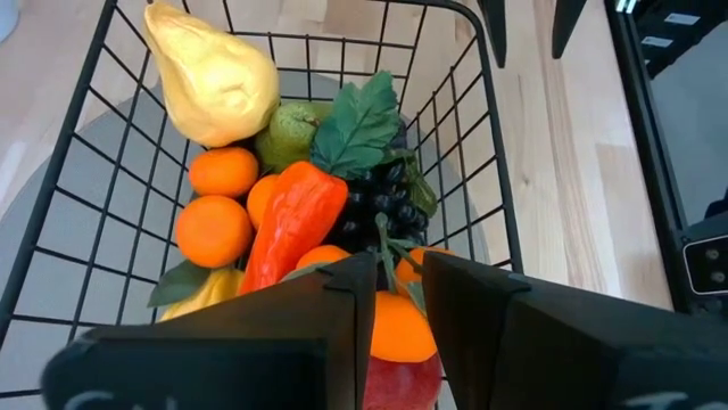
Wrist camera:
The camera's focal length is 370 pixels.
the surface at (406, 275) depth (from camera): 17 cm
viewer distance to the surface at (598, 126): 37 cm
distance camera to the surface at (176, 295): 21 cm
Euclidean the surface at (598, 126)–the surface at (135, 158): 43 cm
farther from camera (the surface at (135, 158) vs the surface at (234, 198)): the surface at (135, 158)
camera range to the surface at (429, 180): 32 cm
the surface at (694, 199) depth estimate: 35 cm
